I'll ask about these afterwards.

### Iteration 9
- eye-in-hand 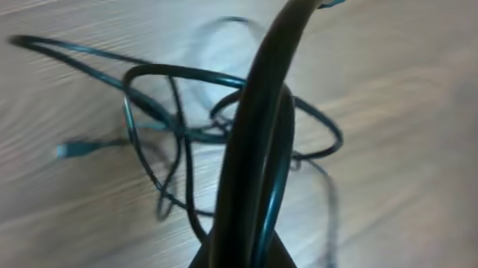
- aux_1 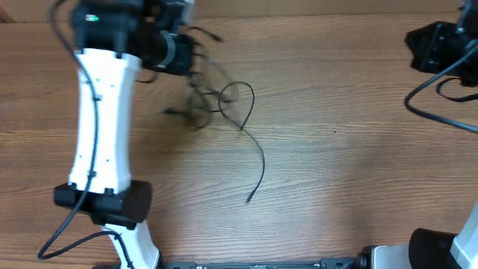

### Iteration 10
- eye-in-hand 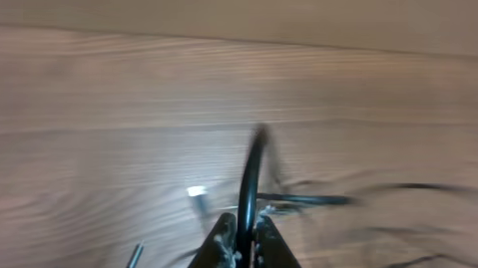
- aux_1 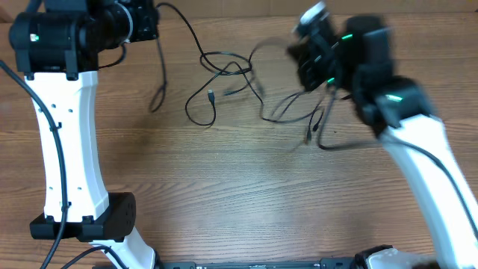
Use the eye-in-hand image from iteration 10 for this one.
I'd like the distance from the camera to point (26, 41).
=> 19.4 in from the camera.
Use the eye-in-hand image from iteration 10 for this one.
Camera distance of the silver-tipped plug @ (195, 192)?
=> Roughly 19.5 in.
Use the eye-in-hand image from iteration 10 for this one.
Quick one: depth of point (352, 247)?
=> About 21.3 in from the camera.
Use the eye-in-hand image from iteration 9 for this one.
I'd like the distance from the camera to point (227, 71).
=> It's roughly 15.8 in from the lens.
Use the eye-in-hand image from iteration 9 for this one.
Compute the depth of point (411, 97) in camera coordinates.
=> Maybe 17.9 in.
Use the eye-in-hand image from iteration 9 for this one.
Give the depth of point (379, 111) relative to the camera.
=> I'd say 17.6 in.
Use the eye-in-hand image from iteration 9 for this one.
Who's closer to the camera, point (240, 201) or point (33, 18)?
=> Point (240, 201), it seems.
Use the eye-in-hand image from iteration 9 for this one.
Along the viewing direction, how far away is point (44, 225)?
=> Around 14.6 in.
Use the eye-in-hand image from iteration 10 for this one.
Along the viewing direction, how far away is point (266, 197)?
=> Looks like 20.7 in.
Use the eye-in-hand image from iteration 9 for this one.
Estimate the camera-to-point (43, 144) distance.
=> 14.3 in.
